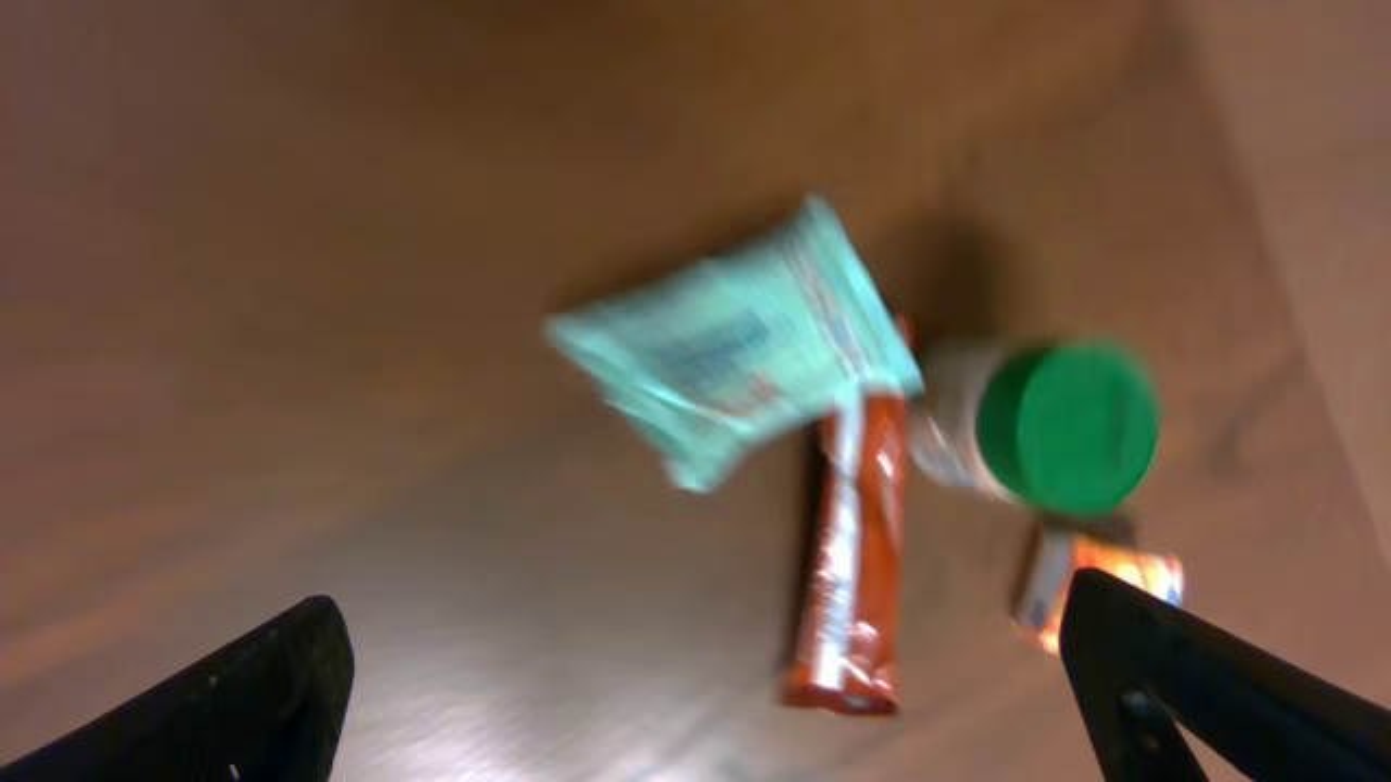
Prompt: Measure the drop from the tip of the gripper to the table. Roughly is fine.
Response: 8 in.

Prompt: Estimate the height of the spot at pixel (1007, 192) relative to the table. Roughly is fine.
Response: 0 in.

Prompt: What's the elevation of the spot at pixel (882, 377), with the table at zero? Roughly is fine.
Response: 1 in.

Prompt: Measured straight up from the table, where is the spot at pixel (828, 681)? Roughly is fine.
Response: 1 in.

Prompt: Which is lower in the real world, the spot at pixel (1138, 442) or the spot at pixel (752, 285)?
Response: The spot at pixel (752, 285).

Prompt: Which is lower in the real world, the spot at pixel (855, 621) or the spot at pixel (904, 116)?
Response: The spot at pixel (904, 116).

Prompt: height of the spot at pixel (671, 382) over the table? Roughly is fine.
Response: 1 in.

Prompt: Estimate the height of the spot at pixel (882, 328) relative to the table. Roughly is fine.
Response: 1 in.

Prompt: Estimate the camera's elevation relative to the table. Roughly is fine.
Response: 12 in.

